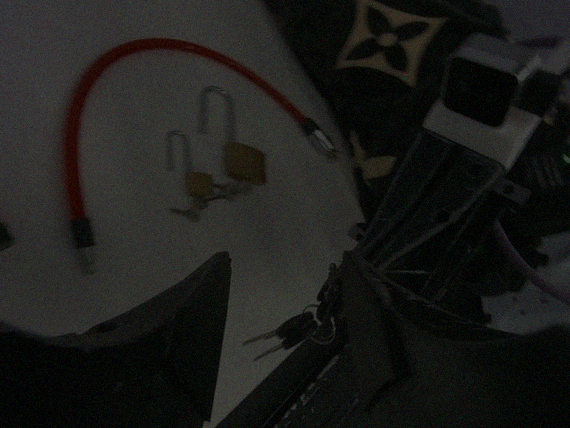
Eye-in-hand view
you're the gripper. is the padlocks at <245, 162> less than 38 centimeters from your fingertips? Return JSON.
{"value": true}

